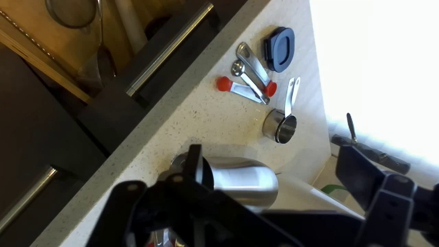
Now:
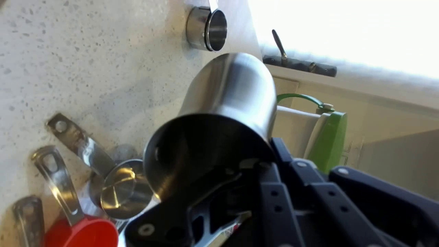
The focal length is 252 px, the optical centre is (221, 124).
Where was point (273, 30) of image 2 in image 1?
[348, 113]
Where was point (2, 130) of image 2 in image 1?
hidden
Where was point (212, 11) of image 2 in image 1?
[286, 116]
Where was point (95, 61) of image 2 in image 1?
hidden
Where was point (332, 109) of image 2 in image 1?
hidden
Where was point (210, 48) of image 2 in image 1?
[278, 141]
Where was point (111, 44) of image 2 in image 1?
[211, 136]
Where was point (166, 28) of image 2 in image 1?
[249, 124]
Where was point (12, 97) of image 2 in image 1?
[152, 166]
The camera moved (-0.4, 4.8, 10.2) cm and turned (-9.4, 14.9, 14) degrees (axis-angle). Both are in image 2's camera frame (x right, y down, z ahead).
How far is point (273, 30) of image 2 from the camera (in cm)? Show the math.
In image 1: (348, 113)
Lens distortion: small
With the camera's turn undone = (348, 113) rotated by (9.4, -14.9, -14) degrees = (266, 53)
Shift in y = 53 - 30 = 23 px
Pixels from centre = 53 - 124 = -71 px
Depth = (focal length × move down - pixels from centre × move ahead) / shift = (252 × 4.8 - (-71) × 10.2) / 23 = (1209.6 - (-724.2)) / 23 = 1933.8 / 23 = 84.1 cm
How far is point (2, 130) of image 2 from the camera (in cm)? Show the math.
In image 1: hidden, so can't triangulate
Estimated depth ≈ 16.9 cm
